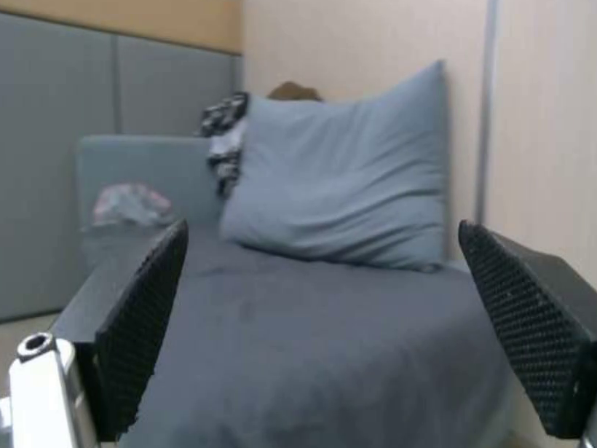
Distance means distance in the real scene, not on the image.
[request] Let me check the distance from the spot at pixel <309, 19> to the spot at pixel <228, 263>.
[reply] 83.3 cm
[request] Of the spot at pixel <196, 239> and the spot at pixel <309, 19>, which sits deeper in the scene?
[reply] the spot at pixel <309, 19>
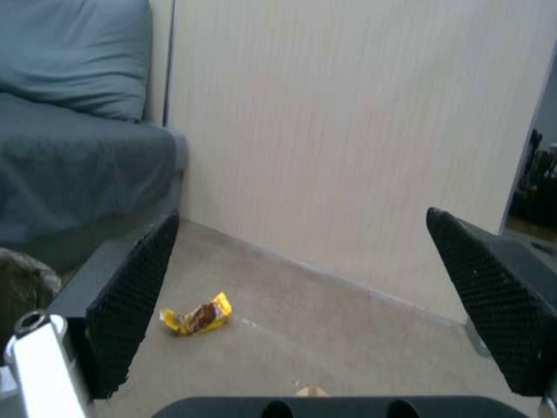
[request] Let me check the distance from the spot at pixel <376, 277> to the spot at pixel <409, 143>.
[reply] 39.6 cm
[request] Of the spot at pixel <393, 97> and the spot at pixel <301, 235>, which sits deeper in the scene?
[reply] the spot at pixel <301, 235>
